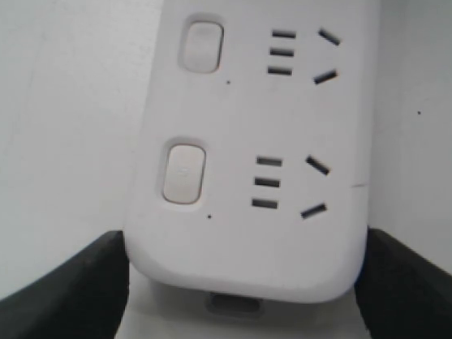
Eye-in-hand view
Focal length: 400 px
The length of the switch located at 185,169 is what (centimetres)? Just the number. 1.6
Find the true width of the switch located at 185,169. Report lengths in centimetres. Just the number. 1.0
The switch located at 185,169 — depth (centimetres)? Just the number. 11.2
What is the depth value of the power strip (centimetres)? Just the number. 10.9
